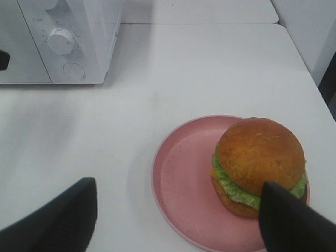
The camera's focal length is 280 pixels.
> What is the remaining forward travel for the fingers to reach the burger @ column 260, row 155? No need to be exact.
0.18m
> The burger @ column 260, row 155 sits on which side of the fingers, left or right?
Right
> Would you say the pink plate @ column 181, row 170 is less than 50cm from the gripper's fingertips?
Yes
